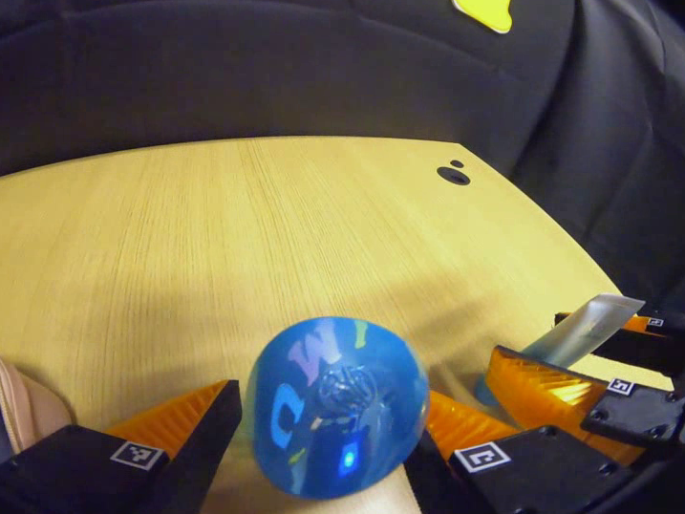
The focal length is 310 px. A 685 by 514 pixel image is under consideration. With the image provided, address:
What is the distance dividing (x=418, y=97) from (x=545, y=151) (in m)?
0.396

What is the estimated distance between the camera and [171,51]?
247 millimetres

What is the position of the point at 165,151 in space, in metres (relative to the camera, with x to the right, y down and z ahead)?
(-0.252, -0.172, 0.369)

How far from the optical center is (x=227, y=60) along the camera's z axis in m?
0.293

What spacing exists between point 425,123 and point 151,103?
0.457 metres

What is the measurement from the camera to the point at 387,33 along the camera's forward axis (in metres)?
0.318

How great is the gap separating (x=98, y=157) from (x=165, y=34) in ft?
0.772

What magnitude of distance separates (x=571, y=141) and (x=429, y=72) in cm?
42.4

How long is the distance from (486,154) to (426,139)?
0.603 feet

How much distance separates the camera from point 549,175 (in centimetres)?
61.1

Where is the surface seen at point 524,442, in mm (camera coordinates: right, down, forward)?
(60, 68, 68)

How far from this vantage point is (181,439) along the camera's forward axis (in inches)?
3.08

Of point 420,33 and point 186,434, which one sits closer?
point 186,434

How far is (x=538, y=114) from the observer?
544 mm

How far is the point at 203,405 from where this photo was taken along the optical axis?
10.9cm

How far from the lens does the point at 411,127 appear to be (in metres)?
0.506

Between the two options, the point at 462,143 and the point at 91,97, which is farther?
the point at 462,143

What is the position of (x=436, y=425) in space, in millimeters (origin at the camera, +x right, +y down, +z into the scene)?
(38, 75, 101)

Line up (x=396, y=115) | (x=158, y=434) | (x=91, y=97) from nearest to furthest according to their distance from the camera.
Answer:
(x=158, y=434) < (x=91, y=97) < (x=396, y=115)

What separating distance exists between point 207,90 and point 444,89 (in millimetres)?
384

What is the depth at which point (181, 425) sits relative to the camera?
88 millimetres

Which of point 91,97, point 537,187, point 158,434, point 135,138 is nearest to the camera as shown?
point 158,434

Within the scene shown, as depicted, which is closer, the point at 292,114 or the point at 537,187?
the point at 292,114
